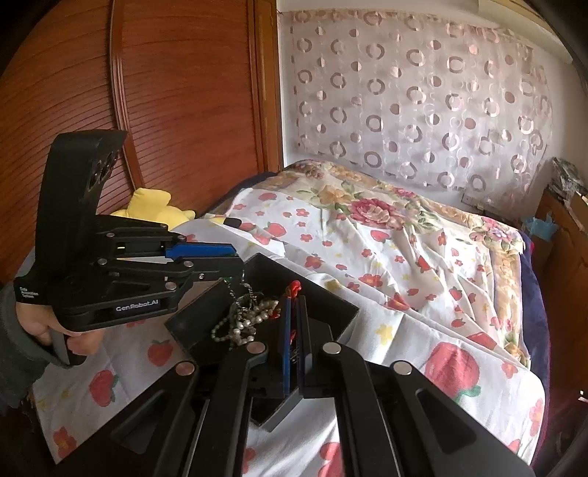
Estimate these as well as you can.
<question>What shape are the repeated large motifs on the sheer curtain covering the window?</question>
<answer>Round rings</answer>
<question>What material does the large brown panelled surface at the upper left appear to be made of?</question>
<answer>Wood</answer>
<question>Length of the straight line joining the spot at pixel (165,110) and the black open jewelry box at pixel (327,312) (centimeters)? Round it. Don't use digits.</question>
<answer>ninety centimetres</answer>
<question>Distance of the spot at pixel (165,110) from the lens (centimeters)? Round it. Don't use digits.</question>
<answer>sixty-five centimetres</answer>
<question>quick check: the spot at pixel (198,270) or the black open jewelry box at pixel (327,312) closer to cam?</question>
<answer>the spot at pixel (198,270)</answer>
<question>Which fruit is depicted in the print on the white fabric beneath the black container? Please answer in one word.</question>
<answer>Strawberries</answer>
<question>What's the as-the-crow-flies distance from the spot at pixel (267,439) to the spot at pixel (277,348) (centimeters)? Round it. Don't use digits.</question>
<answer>fourteen centimetres</answer>
